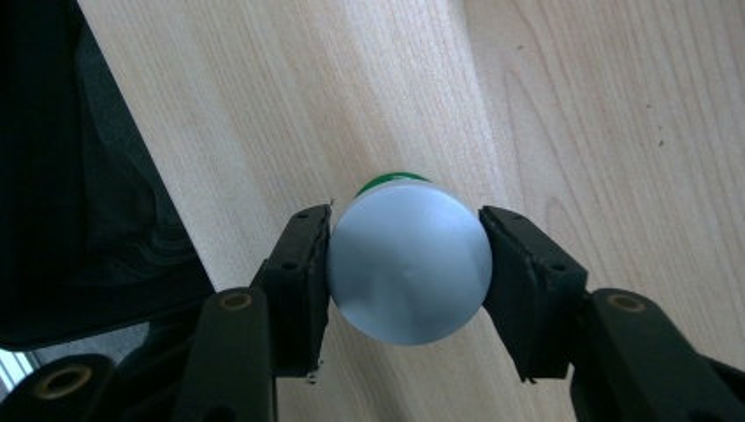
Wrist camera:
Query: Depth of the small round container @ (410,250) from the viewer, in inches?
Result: ~3.3 inches
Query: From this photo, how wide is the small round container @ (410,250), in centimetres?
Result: ~3.7 centimetres
